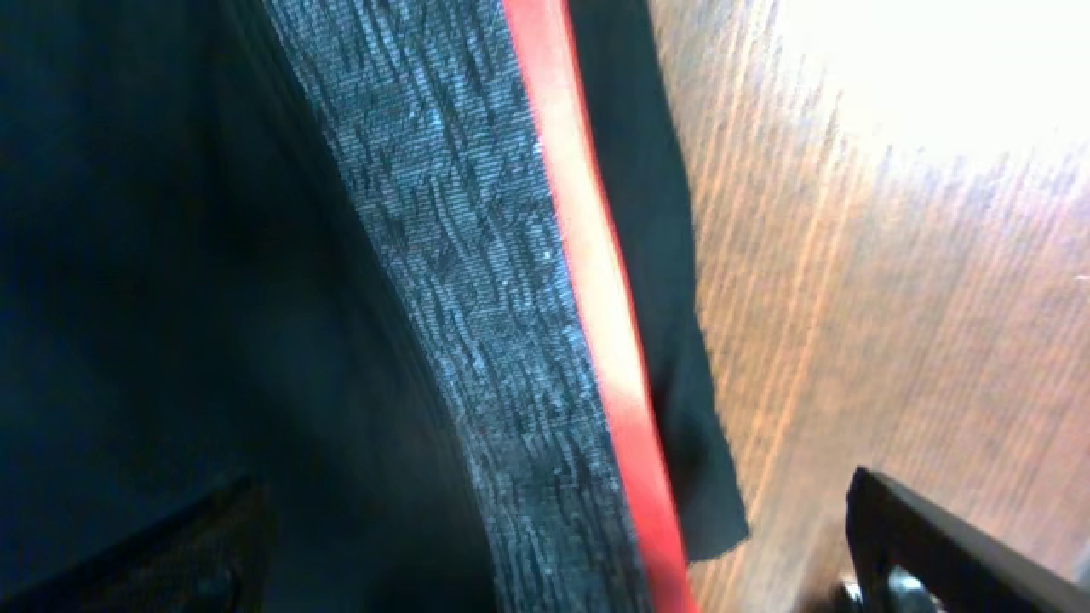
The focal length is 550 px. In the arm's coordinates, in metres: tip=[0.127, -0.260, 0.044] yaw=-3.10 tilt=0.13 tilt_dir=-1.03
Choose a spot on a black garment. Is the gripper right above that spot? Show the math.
Black garment: pixel (213, 356)
Where the gripper would land: (551, 391)
Error right in the picture ≈ -0.095 m
Error up in the picture ≈ 0.001 m
Picture right, in the arm's axes = (cos(yaw), sin(yaw)) = (cos(-3.10), sin(-3.10)) = (-0.999, -0.042)
Picture up, in the arm's axes = (-sin(yaw), cos(yaw)) = (0.042, -0.999)
Move = error right * picture right + error up * picture up = -0.095 * (-0.999, -0.042) + 0.001 * (0.042, -0.999) = (0.095, 0.003) m
Goal = tip + move = (0.127, -0.260) + (0.095, 0.003) = (0.222, -0.257) m
Distance to move = sqrt(0.095^2 + 0.003^2) = 0.095 m
Lined up (within 0.02 m)? 0.095 >= 0.02, so no
